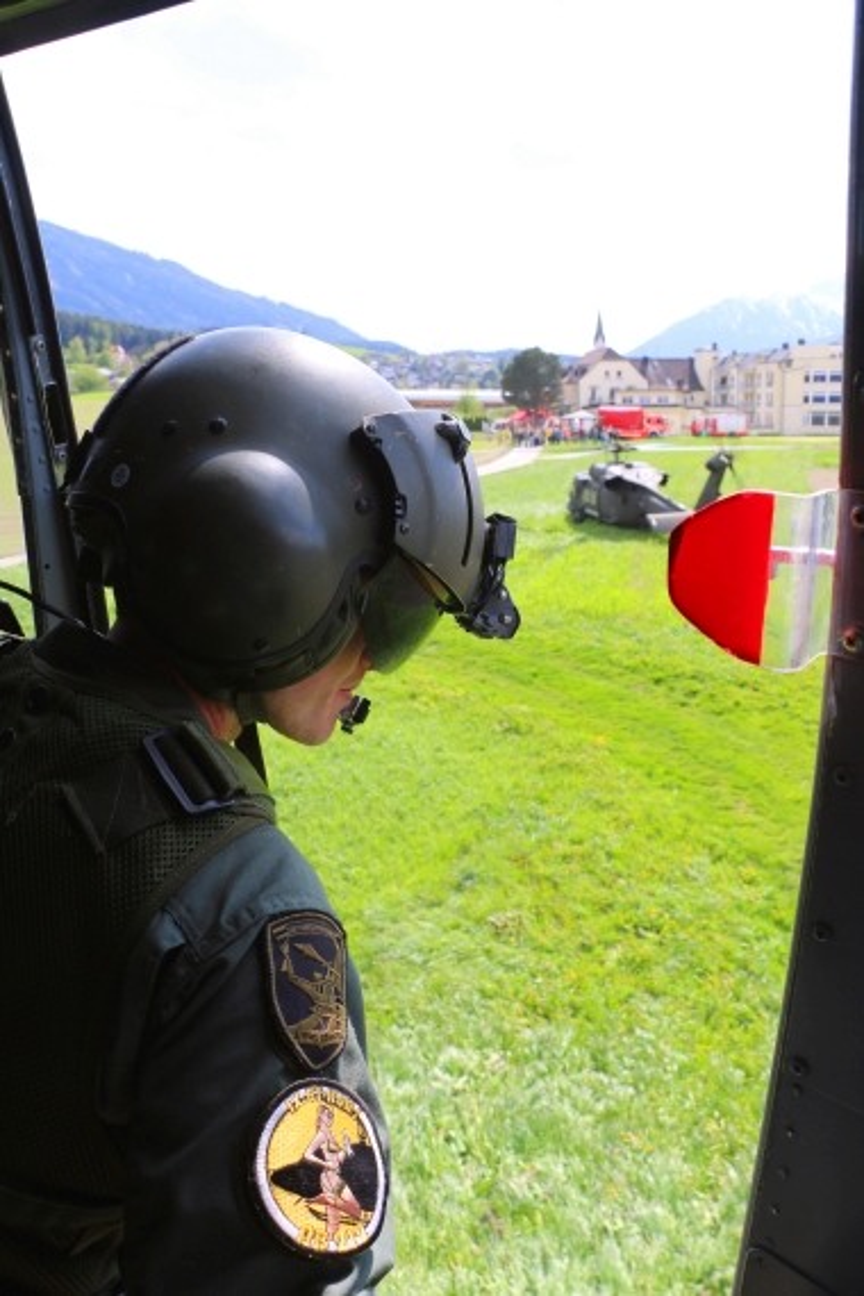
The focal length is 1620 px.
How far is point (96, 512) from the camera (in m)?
1.152
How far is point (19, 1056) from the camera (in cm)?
103.5
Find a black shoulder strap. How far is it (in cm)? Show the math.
Location: (164, 787)
Edge pixels: (67, 806), (253, 769)
Apparent span = √((253 - 67)² + (806 - 769)²) = 190 px
Physical span ≈ 12.1 cm
Depth = focal length × physical span / apparent span = 1620 × 12.1 / 190 = 103.2 cm
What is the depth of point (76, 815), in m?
1.026
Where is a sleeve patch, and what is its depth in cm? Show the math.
Location: (321, 1169)
Edge pixels: (308, 1083), (333, 1253)
Apparent span = √((333 - 308)² + (1253 - 1083)²) = 172 px
Physical span ≈ 10.5 cm
Depth = focal length × physical span / apparent span = 1620 × 10.5 / 172 = 98.9 cm
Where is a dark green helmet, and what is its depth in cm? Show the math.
Location: (285, 510)
Edge pixels: (80, 455), (503, 569)
Apparent span = √((503 - 80)² + (569 - 455)²) = 438 px
Physical span ≈ 31.2 cm
Depth = focal length × physical span / apparent span = 1620 × 31.2 / 438 = 115.4 cm
